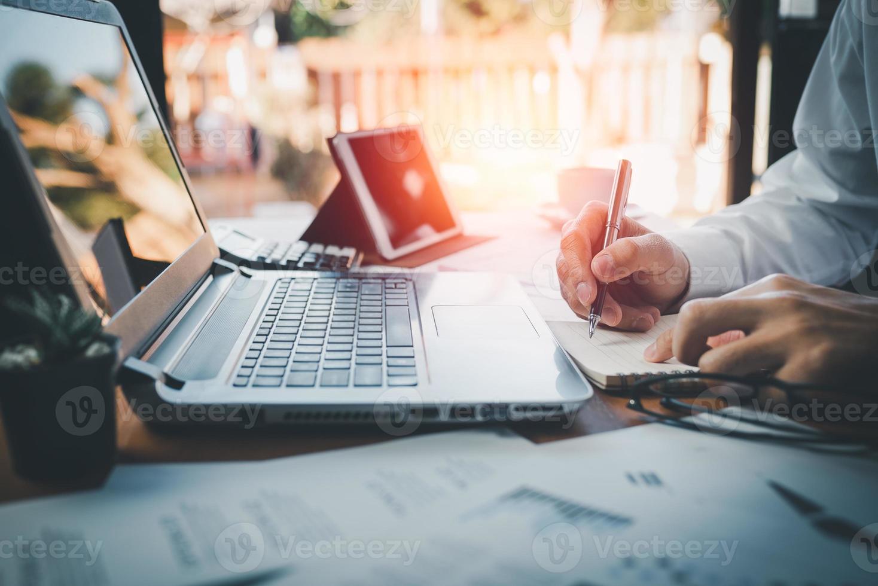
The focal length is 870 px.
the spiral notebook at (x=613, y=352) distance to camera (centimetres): 56.9
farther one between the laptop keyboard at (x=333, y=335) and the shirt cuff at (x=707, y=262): shirt cuff
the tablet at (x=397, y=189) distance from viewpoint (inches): 36.2
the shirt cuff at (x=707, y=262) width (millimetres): 64
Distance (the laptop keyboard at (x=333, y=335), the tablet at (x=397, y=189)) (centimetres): 38.6
